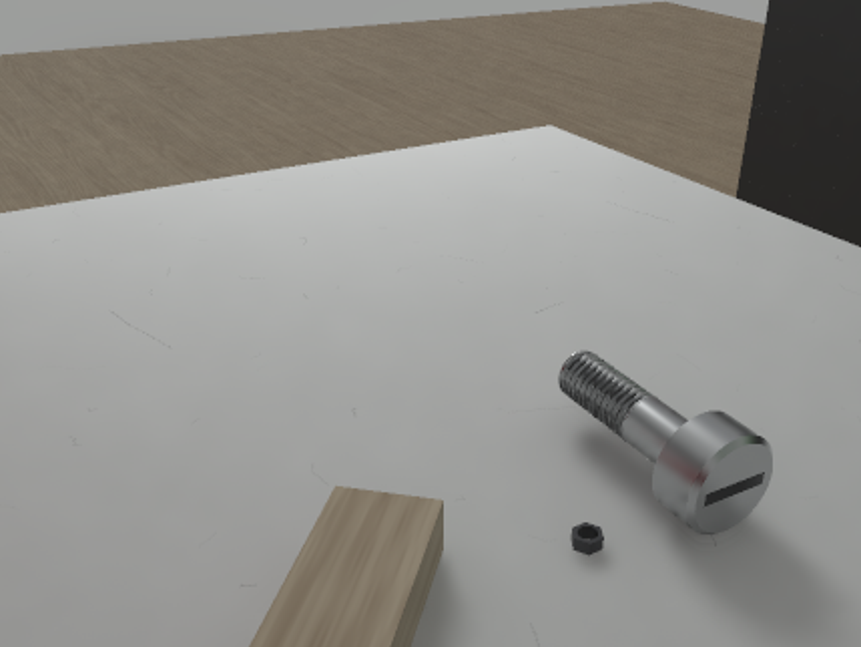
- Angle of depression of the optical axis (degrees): 27
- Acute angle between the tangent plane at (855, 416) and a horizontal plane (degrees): 0
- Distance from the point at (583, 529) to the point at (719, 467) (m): 0.049
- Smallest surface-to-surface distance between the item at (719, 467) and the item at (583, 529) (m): 0.022
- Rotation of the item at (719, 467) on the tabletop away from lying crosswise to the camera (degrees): 62
